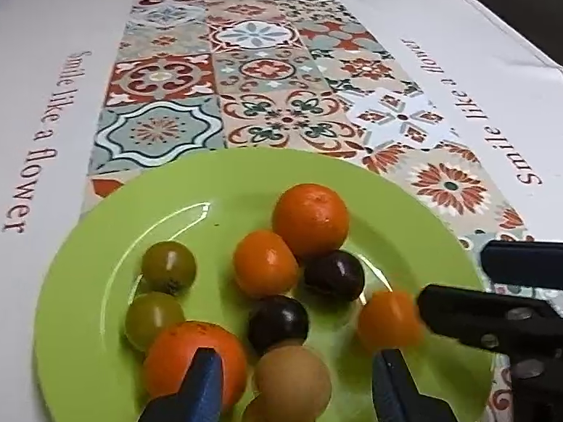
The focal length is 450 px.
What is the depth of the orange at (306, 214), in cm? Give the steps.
Physical size ≈ 3.8 cm
Endpoints: (286, 191), (336, 248)
Apparent size = sqrt((336 - 286)^2 + (248 - 191)^2) = 76 px
Depth = focal length * physical size / apparent size = 450 * 3.8 / 76 = 22.5 cm
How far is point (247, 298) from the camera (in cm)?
22.0
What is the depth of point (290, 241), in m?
0.221
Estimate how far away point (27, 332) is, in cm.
19.8
